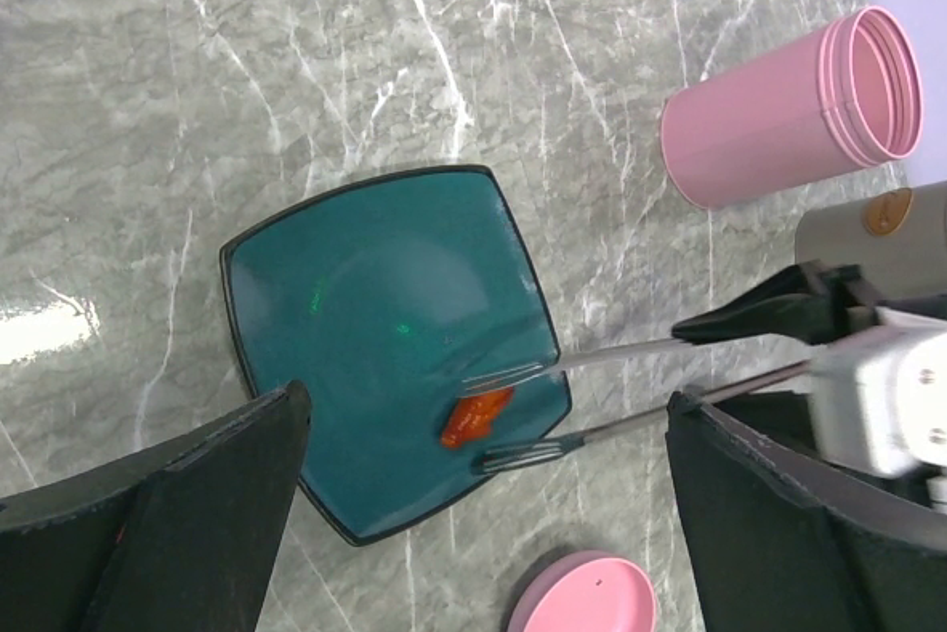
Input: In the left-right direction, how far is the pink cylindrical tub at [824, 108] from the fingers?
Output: Right by 20.8 centimeters
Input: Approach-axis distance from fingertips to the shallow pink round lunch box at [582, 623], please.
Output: 3.7 centimeters
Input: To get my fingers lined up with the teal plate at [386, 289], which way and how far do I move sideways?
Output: Left by 6.5 centimeters
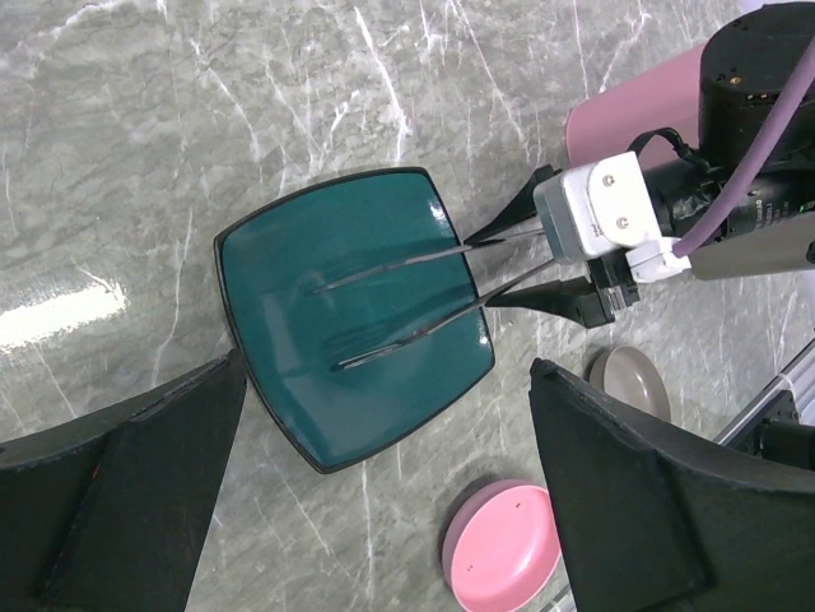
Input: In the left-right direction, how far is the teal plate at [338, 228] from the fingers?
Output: Left by 4.3 centimeters
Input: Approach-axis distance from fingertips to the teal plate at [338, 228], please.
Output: 17.9 centimeters
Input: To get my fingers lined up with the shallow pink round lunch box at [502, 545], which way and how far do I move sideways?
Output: Right by 8.7 centimeters
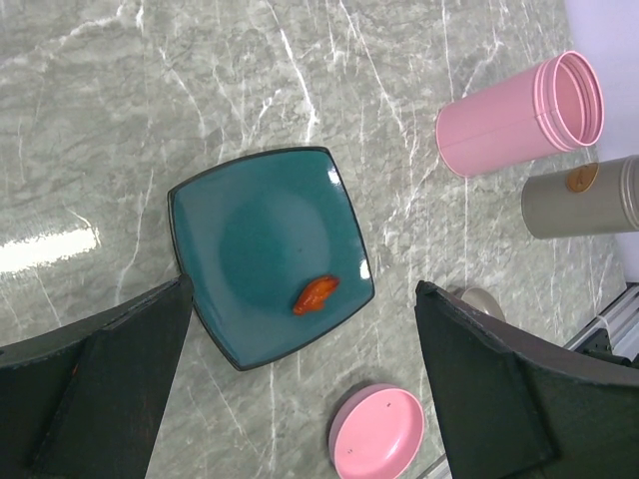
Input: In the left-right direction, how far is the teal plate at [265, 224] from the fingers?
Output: Left by 4.6 centimeters
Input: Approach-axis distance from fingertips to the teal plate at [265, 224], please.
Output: 16.5 centimeters
